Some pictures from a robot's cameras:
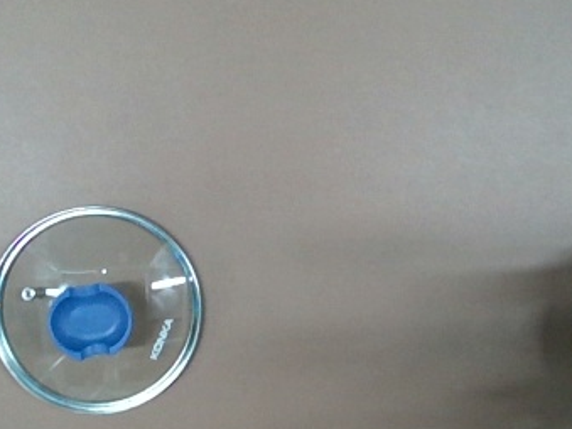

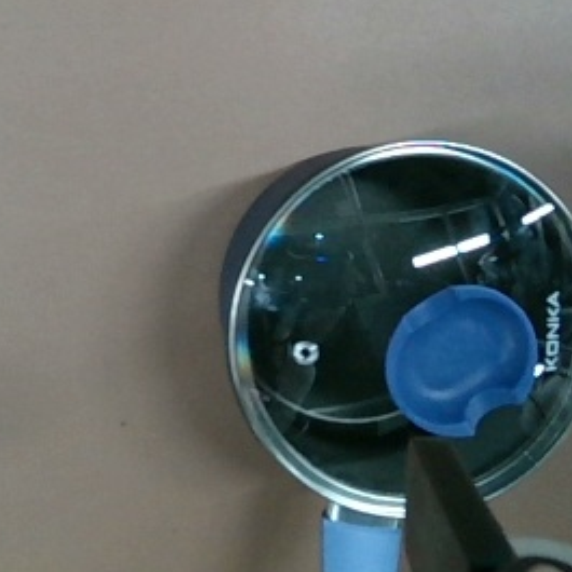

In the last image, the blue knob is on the right.
